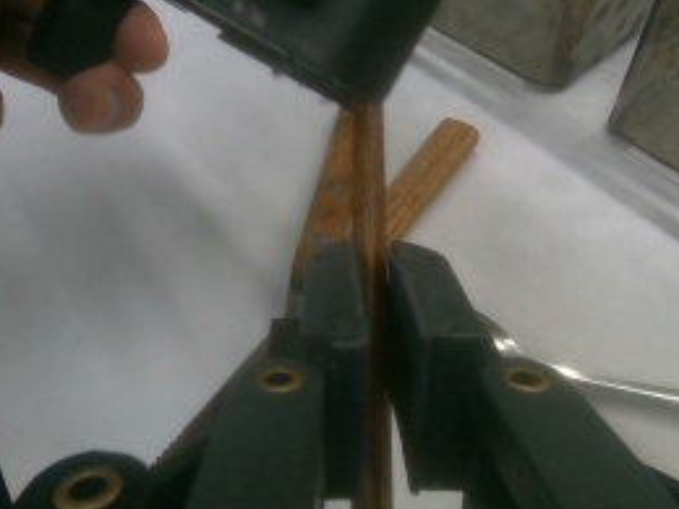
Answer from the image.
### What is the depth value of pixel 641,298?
Approx. 18.4 centimetres.

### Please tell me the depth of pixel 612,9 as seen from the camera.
Approx. 22.5 centimetres.

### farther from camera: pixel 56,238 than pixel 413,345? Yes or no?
Yes.

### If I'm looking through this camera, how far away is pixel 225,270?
Approx. 19.9 centimetres.

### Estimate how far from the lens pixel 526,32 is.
Approx. 23.0 centimetres.

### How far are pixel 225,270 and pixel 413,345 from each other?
Approx. 13.2 centimetres.

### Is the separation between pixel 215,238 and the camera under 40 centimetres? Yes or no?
Yes.

